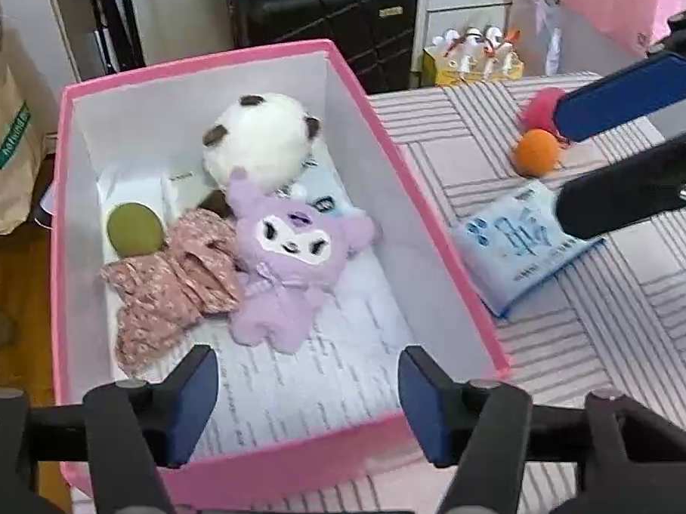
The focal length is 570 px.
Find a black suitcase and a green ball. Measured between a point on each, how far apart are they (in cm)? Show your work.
Black suitcase: pixel (364, 11), depth ≈ 101.1 cm
Green ball: pixel (133, 229), depth ≈ 39.5 cm
Difference in the image plane ≈ 47.4 cm
Depth difference = 101.1 - 39.5 = 61.6 cm
Straight-line distance = sqrt(difference in the image plane^2 + depth difference^2) = sqrt(47.4^2 + 61.6^2) = 77.7 cm
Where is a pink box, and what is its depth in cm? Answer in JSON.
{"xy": [146, 117], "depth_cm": 42.0}
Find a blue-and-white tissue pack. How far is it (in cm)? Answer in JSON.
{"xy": [511, 247], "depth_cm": 40.6}
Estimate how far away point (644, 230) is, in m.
0.43
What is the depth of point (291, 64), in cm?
42.0
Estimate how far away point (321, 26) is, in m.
1.00
